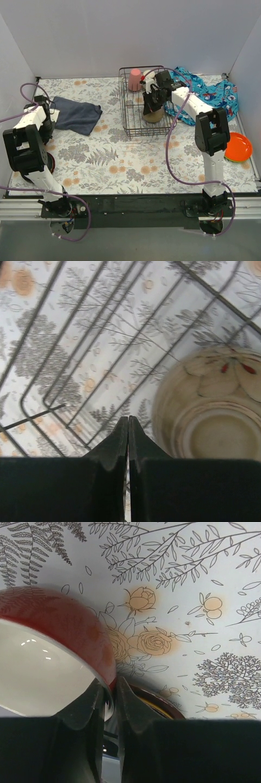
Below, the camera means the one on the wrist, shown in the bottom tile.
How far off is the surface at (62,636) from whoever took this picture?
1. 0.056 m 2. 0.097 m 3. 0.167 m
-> 2.
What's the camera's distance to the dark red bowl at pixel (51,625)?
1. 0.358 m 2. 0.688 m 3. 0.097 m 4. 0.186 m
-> 3.
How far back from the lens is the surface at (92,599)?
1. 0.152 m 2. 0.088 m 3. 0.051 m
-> 1.
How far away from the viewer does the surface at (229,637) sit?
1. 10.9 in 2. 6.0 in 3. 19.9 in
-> 2.
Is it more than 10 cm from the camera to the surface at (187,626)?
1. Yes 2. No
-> 1.
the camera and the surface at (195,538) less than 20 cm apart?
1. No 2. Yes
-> 2.
